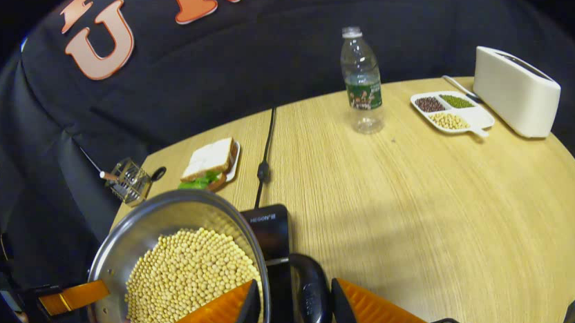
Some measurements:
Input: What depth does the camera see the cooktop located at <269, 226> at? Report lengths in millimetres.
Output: 274 millimetres
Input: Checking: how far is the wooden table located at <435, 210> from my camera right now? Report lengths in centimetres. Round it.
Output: 26 centimetres
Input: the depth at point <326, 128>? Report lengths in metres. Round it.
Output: 0.51 metres
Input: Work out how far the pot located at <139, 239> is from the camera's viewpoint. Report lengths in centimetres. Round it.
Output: 21 centimetres
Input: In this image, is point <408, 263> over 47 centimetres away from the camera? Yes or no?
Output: no
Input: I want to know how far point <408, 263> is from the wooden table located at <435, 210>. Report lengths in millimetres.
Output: 102 millimetres
